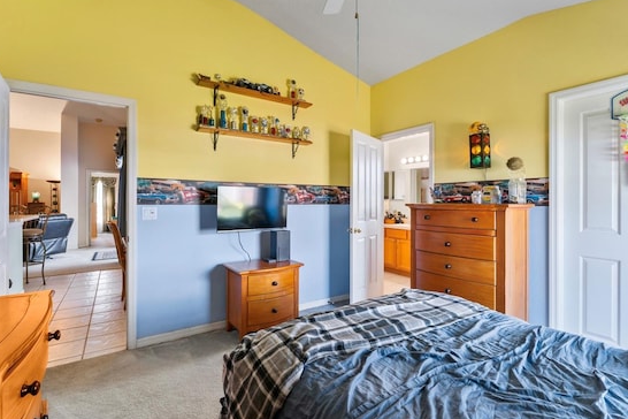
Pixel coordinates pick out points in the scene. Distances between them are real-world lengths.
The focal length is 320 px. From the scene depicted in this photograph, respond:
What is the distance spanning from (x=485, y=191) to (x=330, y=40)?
7.32ft

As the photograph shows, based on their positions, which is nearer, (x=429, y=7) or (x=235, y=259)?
(x=429, y=7)

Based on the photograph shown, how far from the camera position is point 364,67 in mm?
3763

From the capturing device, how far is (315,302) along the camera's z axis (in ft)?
12.5

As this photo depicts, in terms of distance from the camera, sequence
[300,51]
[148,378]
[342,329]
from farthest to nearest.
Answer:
[300,51] → [148,378] → [342,329]

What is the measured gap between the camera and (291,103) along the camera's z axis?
3428 millimetres

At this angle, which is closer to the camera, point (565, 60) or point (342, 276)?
point (565, 60)

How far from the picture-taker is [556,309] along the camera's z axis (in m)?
2.62

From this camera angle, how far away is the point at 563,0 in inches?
91.8

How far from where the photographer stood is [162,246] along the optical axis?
9.29ft

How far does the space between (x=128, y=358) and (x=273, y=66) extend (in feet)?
9.96

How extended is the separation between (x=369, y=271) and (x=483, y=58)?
8.16ft

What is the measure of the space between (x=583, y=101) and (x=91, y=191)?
965 centimetres

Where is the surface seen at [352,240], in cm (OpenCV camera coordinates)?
(42, 33, 346)

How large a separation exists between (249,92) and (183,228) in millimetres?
1464

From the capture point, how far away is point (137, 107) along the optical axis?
105 inches

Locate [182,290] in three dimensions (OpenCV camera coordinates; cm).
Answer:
(-122, 74, 294)

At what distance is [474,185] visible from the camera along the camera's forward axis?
3.06 metres

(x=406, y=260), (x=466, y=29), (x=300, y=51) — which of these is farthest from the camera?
(x=406, y=260)

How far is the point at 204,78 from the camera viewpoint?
2857 mm

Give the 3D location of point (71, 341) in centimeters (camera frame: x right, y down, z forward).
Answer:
(-212, 115, 281)

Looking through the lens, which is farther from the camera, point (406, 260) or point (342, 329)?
point (406, 260)

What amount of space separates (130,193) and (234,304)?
133cm
